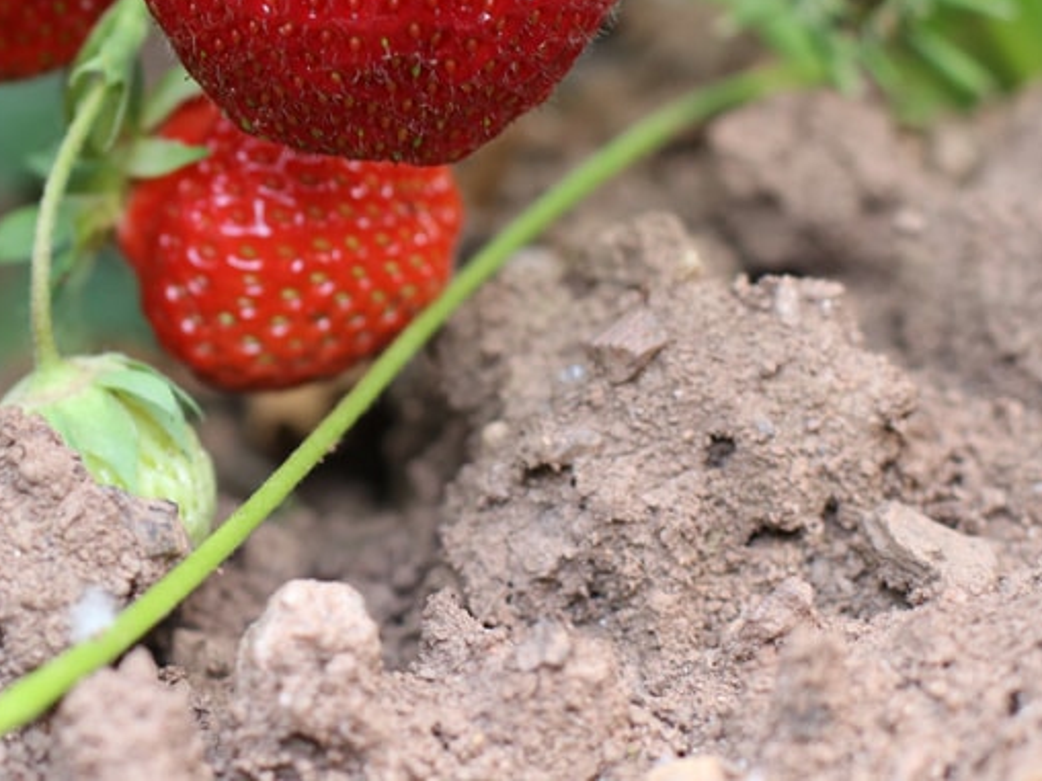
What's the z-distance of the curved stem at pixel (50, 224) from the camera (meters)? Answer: 0.255 meters from the camera.
